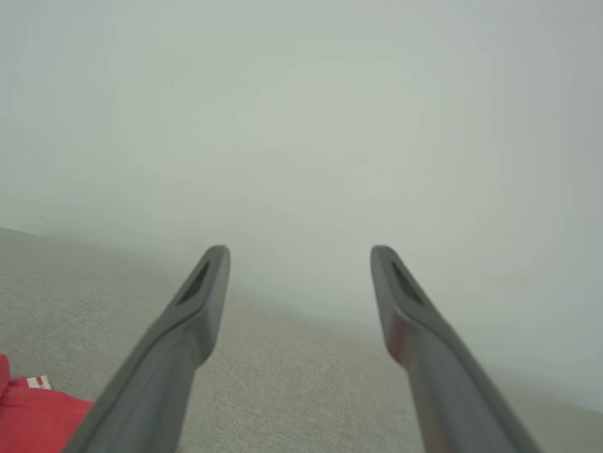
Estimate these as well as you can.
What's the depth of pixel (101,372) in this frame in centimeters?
The depth is 33.1cm.

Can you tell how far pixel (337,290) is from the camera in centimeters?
About 58.9cm.

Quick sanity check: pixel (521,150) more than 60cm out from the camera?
no

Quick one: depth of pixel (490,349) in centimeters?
The depth is 53.3cm.

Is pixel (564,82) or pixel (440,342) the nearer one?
Pixel (440,342) is in front.

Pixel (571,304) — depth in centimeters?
Looks like 47.2cm.

